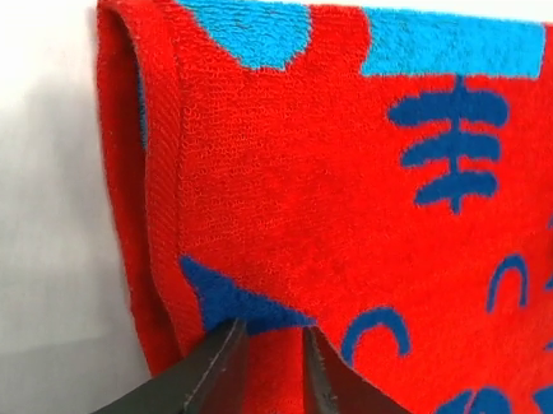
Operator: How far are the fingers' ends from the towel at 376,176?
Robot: roughly 6.4 centimeters
